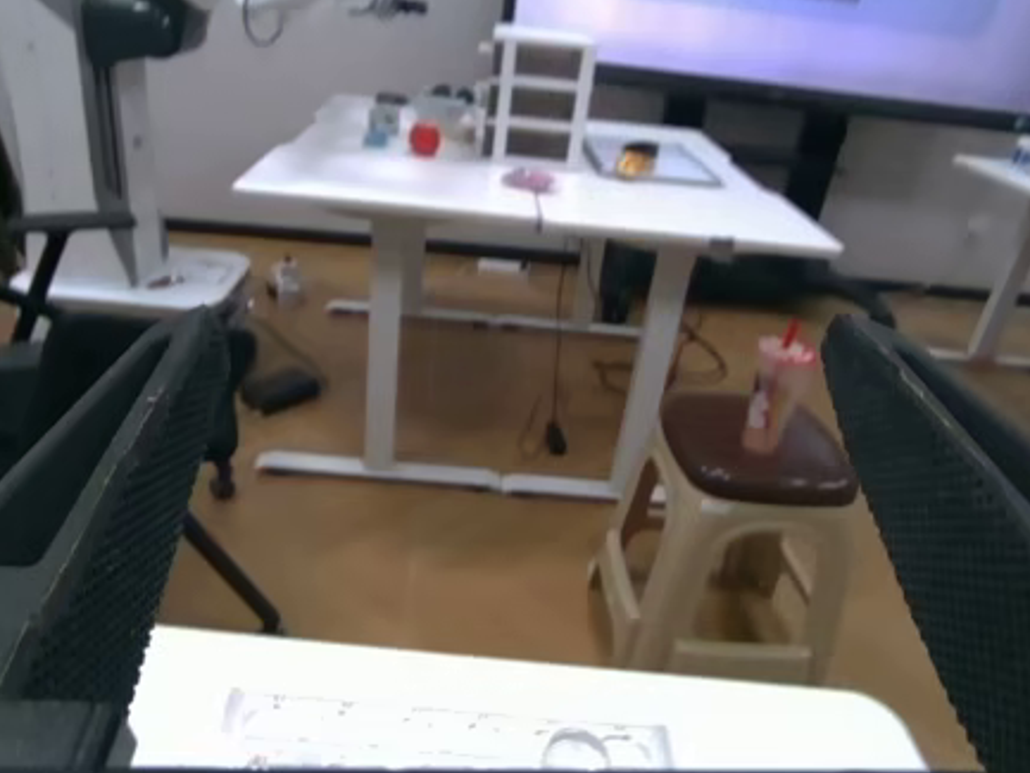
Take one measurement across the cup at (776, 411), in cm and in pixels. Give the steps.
Actual span ≈ 18.5 cm
Endpoints: (769, 452), (790, 342)
Span in pixels = √((790 − 769)² + (452 − 342)²) = 112 px
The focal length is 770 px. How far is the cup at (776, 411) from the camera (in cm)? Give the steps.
Depth = focal length × actual span ÷ span in pixels = 770 × 18.5 ÷ 112 = 127.2 cm
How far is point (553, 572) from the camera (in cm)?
164.7
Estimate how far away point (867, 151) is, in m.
3.103
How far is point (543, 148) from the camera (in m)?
1.827
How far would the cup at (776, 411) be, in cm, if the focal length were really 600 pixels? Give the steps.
Depth = focal length × actual span ÷ span in pixels = 600 × 18.5 ÷ 112 = 99.1 cm
